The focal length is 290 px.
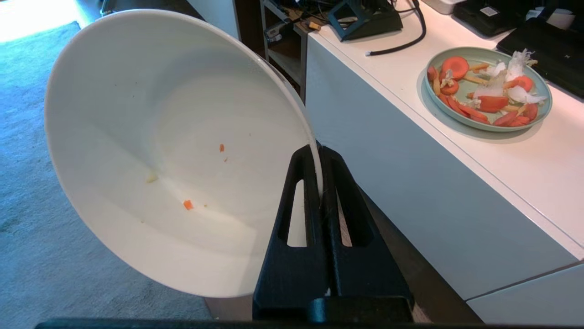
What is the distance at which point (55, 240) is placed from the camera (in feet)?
2.61

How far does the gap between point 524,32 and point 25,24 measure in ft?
6.46

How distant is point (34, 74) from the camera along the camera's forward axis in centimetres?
119.3

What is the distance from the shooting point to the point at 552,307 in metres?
0.42

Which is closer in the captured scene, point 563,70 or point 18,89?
point 563,70

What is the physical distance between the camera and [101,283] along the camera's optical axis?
735 mm

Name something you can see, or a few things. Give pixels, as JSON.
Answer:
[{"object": "dish", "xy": [173, 151]}]

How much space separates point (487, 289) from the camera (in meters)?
0.53

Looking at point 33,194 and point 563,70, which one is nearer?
point 563,70

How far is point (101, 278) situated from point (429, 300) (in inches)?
32.15

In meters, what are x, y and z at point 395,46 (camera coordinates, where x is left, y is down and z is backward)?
(-0.207, -0.242, -0.586)

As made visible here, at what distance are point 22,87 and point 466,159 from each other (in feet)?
5.02

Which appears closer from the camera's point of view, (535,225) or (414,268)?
(535,225)

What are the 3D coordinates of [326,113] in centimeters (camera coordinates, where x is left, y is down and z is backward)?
(-8.4, -13.2, -71.9)

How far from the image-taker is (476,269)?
52.6cm

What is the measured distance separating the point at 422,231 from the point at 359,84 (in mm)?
333

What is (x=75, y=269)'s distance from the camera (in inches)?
29.67

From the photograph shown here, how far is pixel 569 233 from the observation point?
0.38 m
